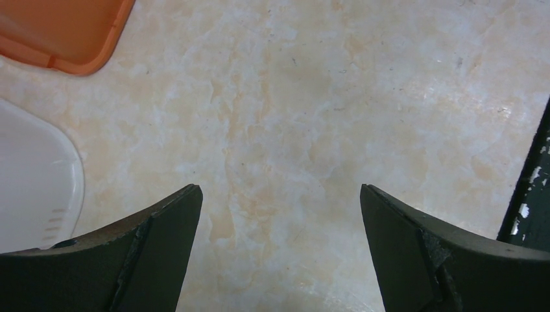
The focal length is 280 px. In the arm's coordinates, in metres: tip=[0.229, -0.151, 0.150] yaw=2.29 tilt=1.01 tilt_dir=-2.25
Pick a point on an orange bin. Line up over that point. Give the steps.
Orange bin: pixel (59, 34)
Going straight down, the gripper lands at: (315, 190)
Gap right in the image: about -0.273 m
Gap up in the image: about 0.171 m
Image right, in the arm's axes = (cos(yaw), sin(yaw)) = (cos(2.29), sin(2.29)) = (-0.659, 0.752)
Image up, in the arm's axes = (-sin(yaw), cos(yaw)) = (-0.752, -0.659)
Move = gap right * image right + gap up * image up = -0.273 * (-0.659, 0.752) + 0.171 * (-0.752, -0.659) = (0.051, -0.318) m
New position = tip + move = (0.229, -0.151) + (0.051, -0.318) = (0.280, -0.469) m
Length of the move = sqrt(0.051^2 + (-0.318)^2) = 0.322 m
Lined up to begin with (within 0.02 m)? 0.322 >= 0.02, so no
